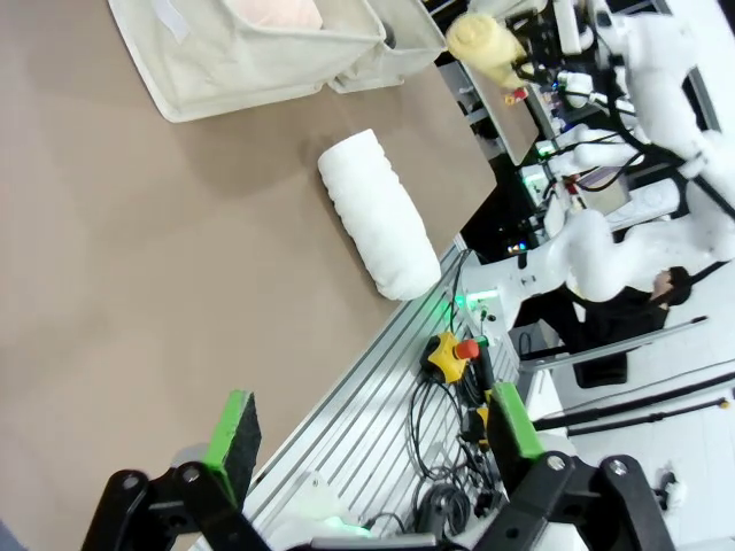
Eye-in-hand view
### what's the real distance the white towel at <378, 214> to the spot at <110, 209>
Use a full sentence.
The distance from the white towel at <378, 214> to the spot at <110, 209> is 293 millimetres.

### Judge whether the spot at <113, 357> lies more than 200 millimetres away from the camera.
yes

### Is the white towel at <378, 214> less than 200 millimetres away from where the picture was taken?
no

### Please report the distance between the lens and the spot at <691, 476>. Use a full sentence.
The camera is separated from the spot at <691, 476> by 1602 millimetres.

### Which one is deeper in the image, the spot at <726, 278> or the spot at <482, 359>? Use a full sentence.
When the spot at <482, 359> and the spot at <726, 278> are compared by camera distance, the farther is the spot at <726, 278>.

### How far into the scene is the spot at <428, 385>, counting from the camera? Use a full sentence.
In camera coordinates, the spot at <428, 385> has a depth of 806 millimetres.

